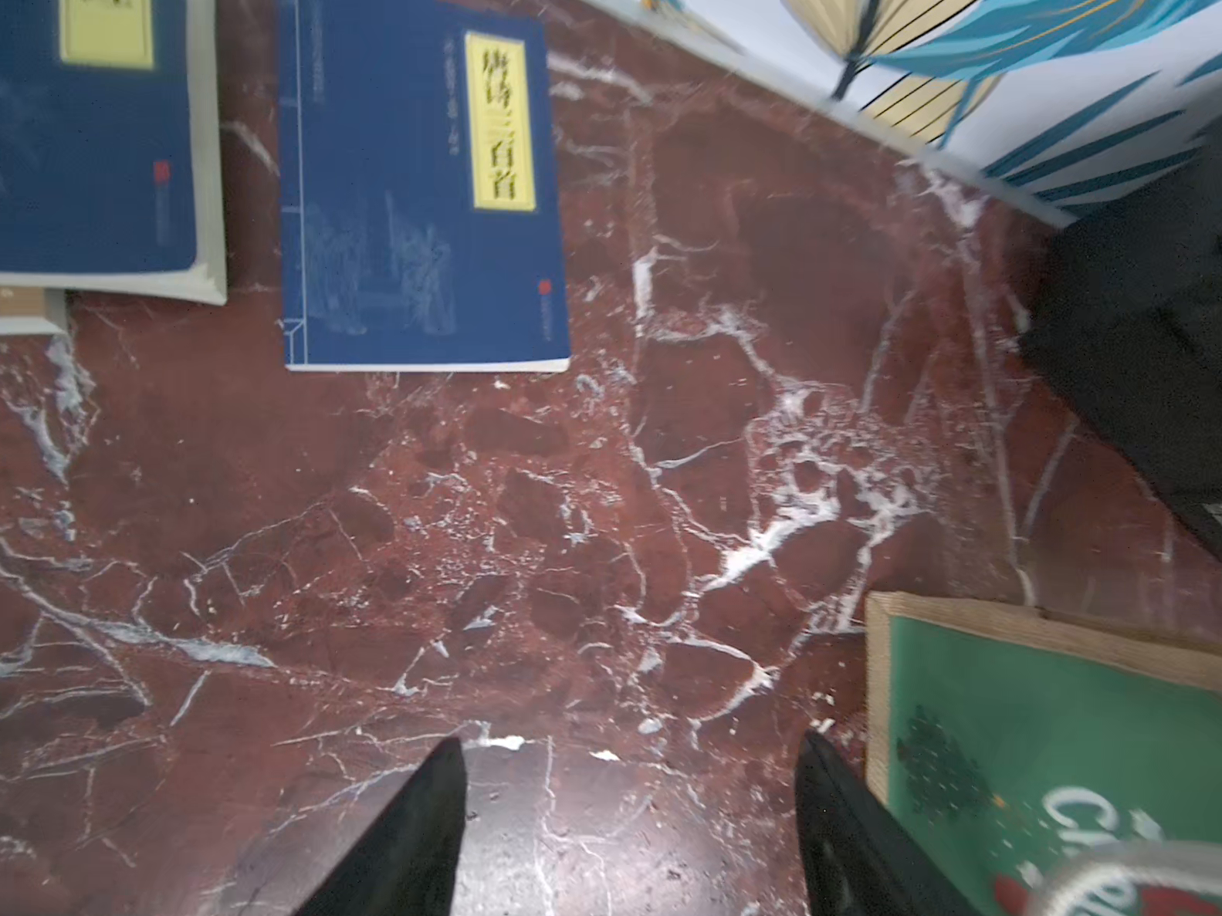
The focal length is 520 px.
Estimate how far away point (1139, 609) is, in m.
0.45
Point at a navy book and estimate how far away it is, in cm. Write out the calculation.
Position in the image: (423, 245)
Opposite edges: (282, 186), (557, 184)
Apparent span = √((557 − 282)² + (186 − 184)²) = 275 px
Physical span ≈ 12.9 cm
Distance = focal length × physical span / apparent span = 520 × 12.9 / 275 = 24.4 cm
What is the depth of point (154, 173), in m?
0.20
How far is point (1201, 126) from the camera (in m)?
0.41
